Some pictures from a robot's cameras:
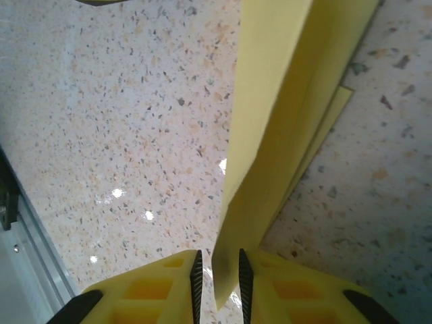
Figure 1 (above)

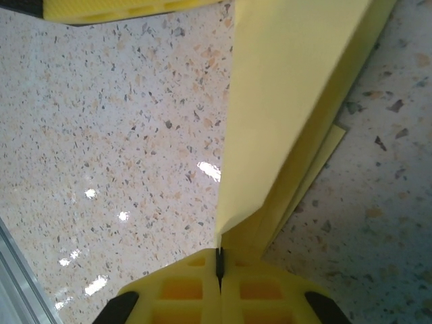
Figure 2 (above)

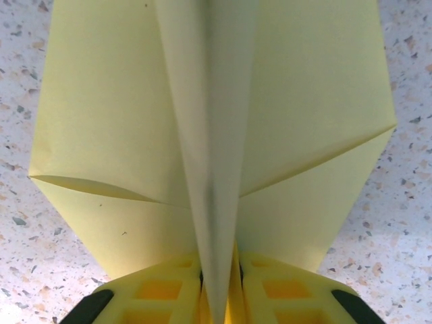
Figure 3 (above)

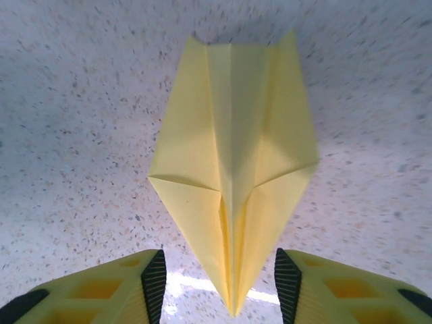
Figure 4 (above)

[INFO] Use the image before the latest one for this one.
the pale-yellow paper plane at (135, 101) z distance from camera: 7.6 centimeters
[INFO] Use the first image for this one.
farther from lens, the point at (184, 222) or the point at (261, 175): the point at (184, 222)
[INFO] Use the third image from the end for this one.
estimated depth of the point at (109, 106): 13.5 centimeters
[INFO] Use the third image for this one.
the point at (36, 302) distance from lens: 9.7 centimeters
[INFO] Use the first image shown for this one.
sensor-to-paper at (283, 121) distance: 8.3 centimeters
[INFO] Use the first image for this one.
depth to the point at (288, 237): 9.1 centimeters
